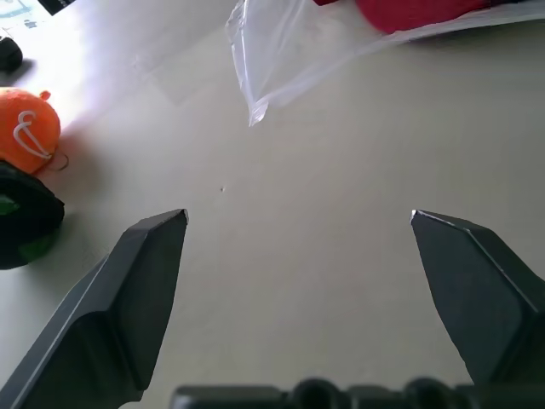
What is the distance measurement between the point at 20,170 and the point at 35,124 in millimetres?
60

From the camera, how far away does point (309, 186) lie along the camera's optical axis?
17.9cm

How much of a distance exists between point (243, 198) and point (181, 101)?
0.121 m

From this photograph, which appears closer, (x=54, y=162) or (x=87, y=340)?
(x=87, y=340)

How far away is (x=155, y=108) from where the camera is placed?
0.276 meters

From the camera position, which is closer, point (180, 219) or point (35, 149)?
point (180, 219)

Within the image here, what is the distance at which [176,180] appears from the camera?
22.1 centimetres

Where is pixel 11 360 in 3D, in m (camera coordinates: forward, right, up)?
(0.191, -0.151, -0.090)

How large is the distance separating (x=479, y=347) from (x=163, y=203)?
0.185 metres

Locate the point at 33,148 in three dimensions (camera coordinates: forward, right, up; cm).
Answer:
(25.7, -18.5, 4.4)

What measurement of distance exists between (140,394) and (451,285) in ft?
0.252

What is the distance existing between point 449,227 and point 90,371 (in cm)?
8.6

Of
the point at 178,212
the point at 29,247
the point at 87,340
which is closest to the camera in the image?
the point at 87,340

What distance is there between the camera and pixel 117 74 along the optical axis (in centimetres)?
33.2

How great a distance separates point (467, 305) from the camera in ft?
0.248

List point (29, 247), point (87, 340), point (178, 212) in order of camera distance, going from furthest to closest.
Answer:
point (29, 247)
point (178, 212)
point (87, 340)

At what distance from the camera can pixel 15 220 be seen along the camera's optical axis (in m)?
0.206

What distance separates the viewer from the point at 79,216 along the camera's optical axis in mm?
239

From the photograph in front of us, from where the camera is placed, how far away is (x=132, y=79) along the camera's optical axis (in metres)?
0.316

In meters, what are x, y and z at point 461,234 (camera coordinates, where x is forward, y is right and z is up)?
(0.079, 0.045, -0.007)

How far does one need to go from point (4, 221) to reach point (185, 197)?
11.0cm

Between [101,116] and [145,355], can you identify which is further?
[101,116]

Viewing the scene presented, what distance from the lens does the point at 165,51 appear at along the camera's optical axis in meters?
0.321
